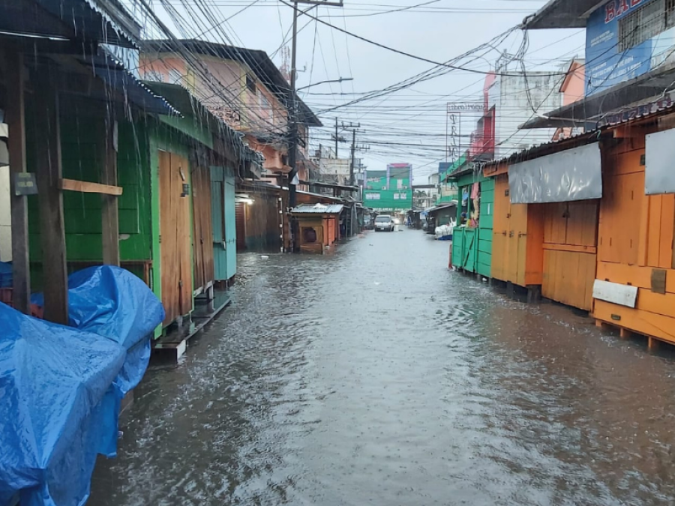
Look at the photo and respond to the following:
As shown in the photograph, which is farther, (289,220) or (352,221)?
(352,221)

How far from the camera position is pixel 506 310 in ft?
28.8

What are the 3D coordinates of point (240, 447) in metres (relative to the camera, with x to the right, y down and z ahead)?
(-0.74, 1.49, 3.72)

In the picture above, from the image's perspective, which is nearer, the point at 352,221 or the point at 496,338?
the point at 496,338

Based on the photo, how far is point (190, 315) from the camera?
23.8 ft

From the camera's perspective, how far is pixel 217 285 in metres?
10.8

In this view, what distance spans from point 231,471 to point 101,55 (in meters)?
3.09

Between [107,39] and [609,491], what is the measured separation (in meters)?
4.43

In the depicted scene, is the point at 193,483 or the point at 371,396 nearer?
the point at 193,483

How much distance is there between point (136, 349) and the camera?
12.7 feet

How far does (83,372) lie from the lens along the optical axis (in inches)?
103

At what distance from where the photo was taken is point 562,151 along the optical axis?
7.90 metres

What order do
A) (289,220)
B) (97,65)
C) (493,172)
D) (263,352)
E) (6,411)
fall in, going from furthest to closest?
(289,220)
(493,172)
(263,352)
(97,65)
(6,411)

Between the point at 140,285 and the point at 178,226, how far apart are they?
108 inches

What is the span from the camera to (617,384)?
4.83 meters

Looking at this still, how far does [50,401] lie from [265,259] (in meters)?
15.7

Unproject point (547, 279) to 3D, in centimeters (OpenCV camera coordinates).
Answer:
(423, 53, 943)

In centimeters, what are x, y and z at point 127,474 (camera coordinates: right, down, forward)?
(-143, 152, 334)

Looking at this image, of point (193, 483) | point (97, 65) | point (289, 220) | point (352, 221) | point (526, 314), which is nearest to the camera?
point (193, 483)

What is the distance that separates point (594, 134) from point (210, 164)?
6.59 metres

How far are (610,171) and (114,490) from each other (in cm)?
734

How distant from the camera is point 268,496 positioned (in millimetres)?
3080

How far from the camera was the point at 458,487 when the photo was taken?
3.11 meters
